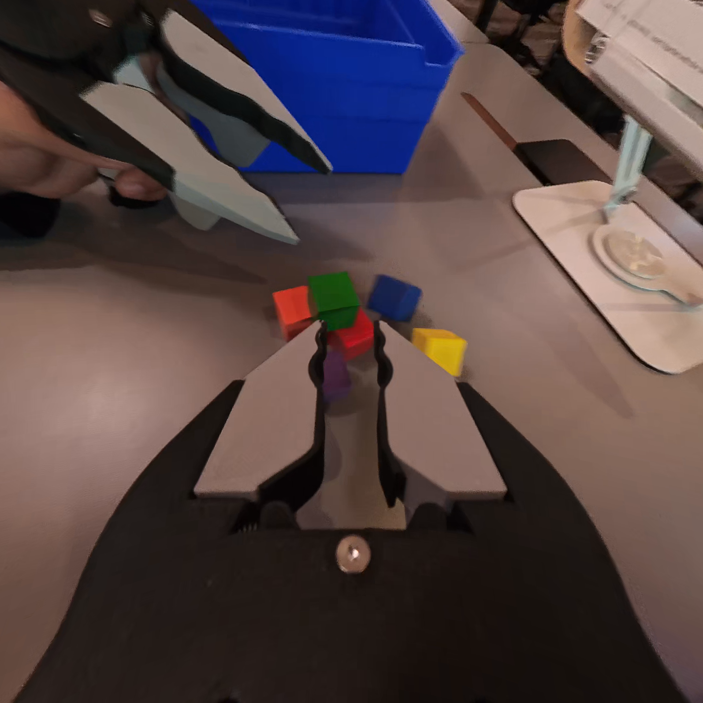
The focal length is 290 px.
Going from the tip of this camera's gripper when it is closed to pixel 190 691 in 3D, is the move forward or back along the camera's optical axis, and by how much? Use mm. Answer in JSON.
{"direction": "back", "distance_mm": 116}

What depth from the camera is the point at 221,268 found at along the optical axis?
0.225 m

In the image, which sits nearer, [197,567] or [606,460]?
[197,567]

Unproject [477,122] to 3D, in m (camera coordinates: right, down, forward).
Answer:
(0.166, -0.301, 0.388)

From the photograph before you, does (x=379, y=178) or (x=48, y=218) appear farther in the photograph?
(x=379, y=178)

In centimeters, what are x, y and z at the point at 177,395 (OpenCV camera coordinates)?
(-10.6, 2.7, 17.9)

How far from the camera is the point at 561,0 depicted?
1810 mm

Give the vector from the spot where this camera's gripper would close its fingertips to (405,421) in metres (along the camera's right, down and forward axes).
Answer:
(0.015, 0.034, -0.072)

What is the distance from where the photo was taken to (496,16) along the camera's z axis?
272.9 centimetres

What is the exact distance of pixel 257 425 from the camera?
3.11 inches

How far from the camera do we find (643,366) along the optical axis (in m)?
0.248

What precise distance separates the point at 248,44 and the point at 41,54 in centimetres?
12.2

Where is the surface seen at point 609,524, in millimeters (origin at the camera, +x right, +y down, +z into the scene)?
(162, 108, 185)

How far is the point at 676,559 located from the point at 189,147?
36.0cm

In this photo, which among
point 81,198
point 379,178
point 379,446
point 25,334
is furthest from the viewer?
point 379,178

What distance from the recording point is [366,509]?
168 millimetres

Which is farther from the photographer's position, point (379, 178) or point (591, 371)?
point (379, 178)

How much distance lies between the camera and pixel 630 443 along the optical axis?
213mm

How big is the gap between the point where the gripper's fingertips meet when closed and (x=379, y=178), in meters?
0.226

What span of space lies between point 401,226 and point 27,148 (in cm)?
24.8

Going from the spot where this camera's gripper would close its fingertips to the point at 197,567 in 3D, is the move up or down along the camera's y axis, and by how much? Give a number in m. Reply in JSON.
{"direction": "down", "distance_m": 0.050}

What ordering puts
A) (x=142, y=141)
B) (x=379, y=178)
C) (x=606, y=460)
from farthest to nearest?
(x=379, y=178)
(x=606, y=460)
(x=142, y=141)

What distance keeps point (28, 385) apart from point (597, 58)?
1.383 ft

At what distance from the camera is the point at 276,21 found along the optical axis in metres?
0.318

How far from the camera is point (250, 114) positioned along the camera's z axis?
170 millimetres

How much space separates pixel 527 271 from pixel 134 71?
310 mm
